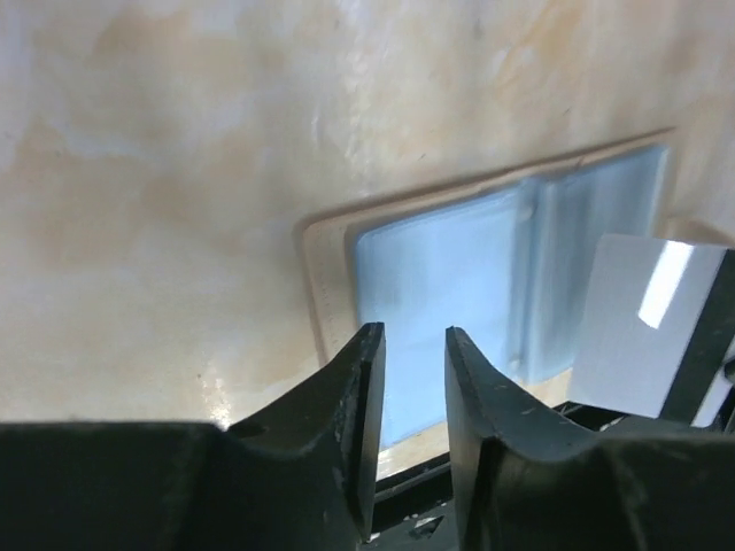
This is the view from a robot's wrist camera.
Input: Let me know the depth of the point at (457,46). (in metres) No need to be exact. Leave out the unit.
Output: 0.14
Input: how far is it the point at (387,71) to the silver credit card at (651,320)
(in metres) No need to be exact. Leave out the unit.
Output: 0.12
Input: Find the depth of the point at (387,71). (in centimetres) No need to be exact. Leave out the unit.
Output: 13
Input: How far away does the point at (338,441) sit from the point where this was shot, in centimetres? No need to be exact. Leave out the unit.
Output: 7
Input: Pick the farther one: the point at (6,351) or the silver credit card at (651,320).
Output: silver credit card at (651,320)
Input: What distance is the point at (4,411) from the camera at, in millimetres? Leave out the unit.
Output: 138
